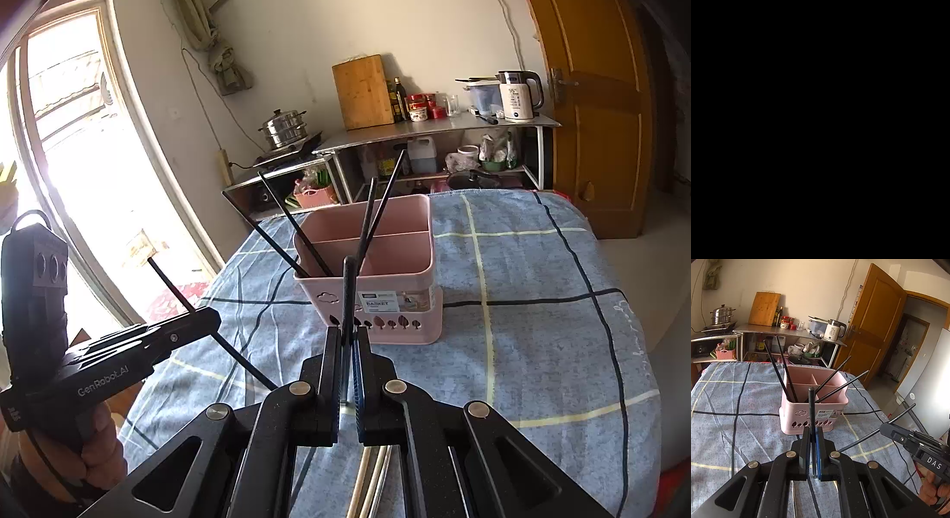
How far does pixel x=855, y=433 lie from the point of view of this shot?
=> Roughly 0.35 m from the viewpoint.
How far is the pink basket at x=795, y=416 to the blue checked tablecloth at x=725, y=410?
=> ~0.21 m
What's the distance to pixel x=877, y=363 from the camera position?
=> Pixel x=877, y=363 sits about 1.79 m away.
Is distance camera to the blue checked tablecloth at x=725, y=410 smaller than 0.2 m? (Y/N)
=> N.
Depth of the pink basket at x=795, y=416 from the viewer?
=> Somewhere near 0.26 m.
